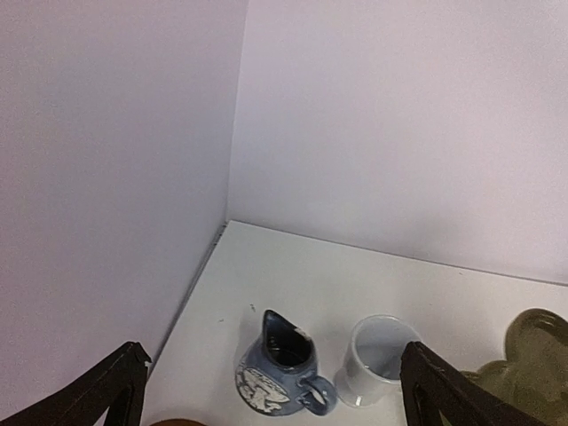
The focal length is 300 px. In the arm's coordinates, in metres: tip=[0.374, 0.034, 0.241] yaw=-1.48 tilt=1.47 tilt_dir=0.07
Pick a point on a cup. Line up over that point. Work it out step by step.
Cup: pixel (367, 376)
Going straight down, the gripper lands: below the picture
Error right in the picture ≈ 0.112 m
Error up in the picture ≈ 0.076 m
Picture right, in the arm's axes = (cos(yaw), sin(yaw)) = (cos(-1.48), sin(-1.48)) = (0.091, -0.996)
Picture up, in the arm's axes = (-sin(yaw), cos(yaw)) = (0.996, 0.091)
Move = error right × picture right + error up × picture up = 0.112 × (0.091, -0.996) + 0.076 × (0.996, 0.091) = (0.086, -0.105) m
Target = tip + move = (0.374, 0.034) + (0.086, -0.105) = (0.460, -0.071) m
Distance to move = √(0.086² + (-0.105)²) = 0.136 m
Lined up already (within 0.02 m)? 0.136 ≥ 0.02, so no
